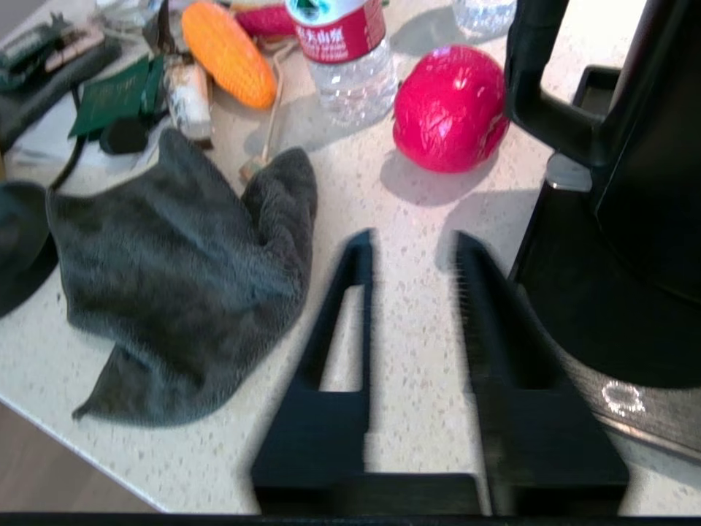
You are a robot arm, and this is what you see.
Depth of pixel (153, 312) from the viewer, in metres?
0.315 metres from the camera.

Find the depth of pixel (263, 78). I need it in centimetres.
About 39.5 centimetres.

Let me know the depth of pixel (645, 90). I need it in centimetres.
That's 19.7 centimetres.

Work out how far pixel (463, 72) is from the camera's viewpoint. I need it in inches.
I'd say 11.0 inches.

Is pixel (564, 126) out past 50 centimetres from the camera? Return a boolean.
False

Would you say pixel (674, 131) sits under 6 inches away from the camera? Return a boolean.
False

